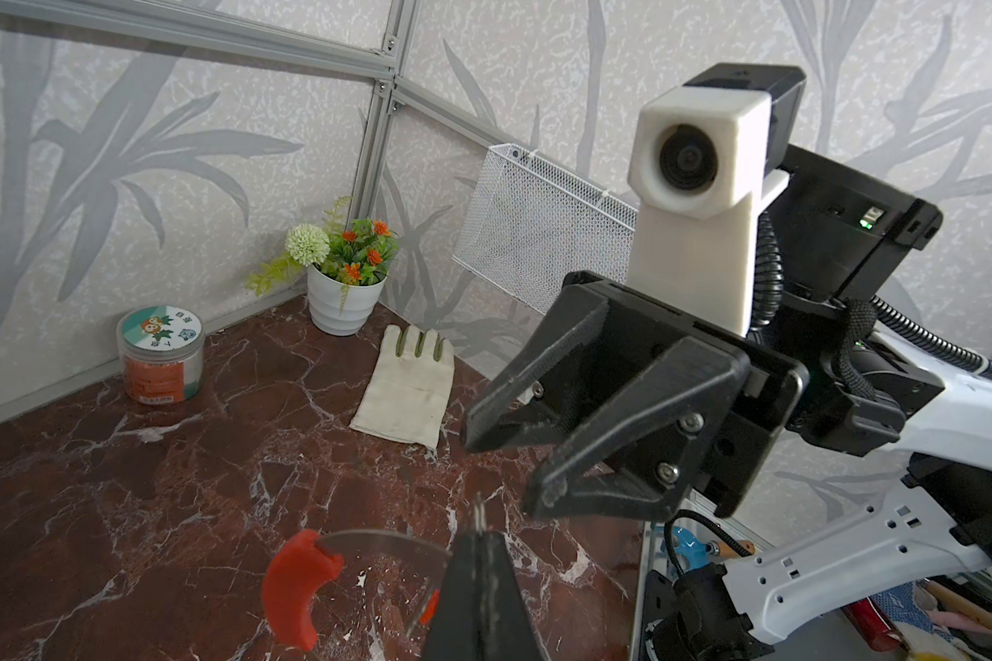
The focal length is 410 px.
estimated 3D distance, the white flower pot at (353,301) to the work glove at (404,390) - 15.8 cm
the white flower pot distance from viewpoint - 65.9 cm
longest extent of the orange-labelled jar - 11.4 cm
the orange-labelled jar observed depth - 46.5 cm
